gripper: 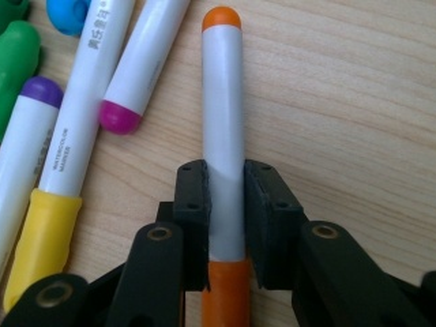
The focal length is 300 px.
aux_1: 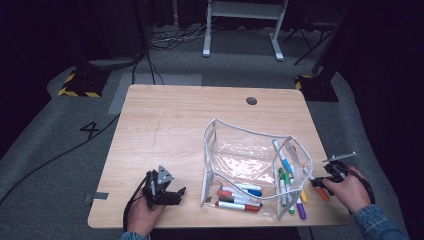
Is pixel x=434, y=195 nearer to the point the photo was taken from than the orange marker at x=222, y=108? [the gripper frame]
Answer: no
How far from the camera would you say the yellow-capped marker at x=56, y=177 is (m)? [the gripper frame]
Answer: 0.101 metres
